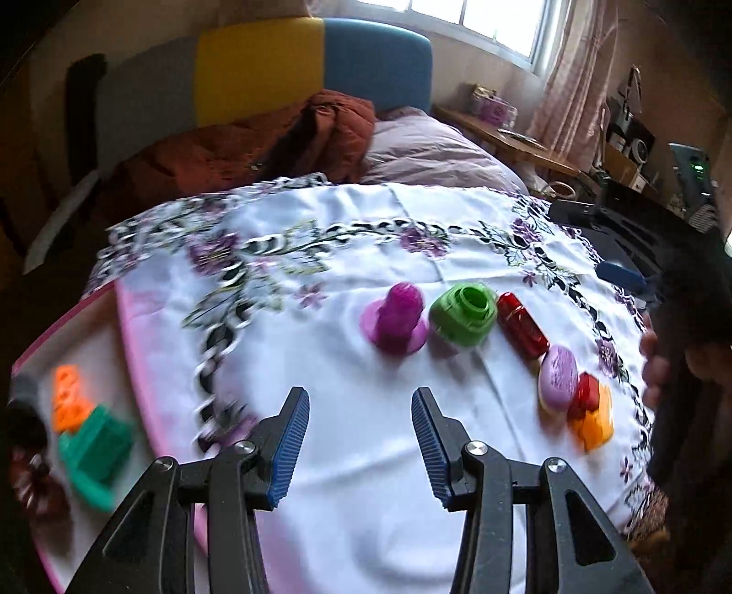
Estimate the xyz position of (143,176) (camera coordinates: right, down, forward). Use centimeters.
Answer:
(-48.5, -32.0, 43.1)

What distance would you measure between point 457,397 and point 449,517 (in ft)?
0.304

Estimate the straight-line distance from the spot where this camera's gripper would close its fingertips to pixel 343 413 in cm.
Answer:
6.2

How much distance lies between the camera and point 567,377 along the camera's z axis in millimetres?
194

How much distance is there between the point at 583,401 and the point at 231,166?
664 mm

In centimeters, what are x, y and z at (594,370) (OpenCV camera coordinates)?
(26.5, 5.8, 23.3)

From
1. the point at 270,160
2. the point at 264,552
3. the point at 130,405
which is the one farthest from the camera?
the point at 270,160

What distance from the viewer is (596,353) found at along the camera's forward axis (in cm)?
24.8

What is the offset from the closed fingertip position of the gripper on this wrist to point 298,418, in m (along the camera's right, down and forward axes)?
(-0.023, 0.002, -0.033)

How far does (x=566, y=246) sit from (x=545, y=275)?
0.489ft

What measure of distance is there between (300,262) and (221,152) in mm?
473

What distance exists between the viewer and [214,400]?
178 mm

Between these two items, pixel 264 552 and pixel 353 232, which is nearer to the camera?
pixel 264 552

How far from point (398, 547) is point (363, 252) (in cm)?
26.4

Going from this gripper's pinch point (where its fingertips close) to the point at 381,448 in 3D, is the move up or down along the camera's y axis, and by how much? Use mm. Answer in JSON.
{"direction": "down", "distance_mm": 51}

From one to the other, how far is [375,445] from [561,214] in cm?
20.5

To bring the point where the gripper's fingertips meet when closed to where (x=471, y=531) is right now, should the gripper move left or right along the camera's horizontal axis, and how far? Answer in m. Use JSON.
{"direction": "right", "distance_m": 0.025}

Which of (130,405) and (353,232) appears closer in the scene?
(130,405)

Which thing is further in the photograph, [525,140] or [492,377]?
[525,140]

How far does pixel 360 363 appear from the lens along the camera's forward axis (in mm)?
210

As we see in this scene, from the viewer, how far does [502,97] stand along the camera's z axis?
98.6cm

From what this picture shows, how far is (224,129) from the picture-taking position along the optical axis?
0.534 meters

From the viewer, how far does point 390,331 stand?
222 mm

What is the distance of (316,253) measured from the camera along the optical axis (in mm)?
279

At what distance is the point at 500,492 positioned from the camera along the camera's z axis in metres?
0.054

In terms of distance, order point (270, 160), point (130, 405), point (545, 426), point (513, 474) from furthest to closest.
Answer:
1. point (270, 160)
2. point (545, 426)
3. point (130, 405)
4. point (513, 474)

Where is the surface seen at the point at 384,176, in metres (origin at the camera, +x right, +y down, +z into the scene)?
(0.048, -0.286, 0.513)
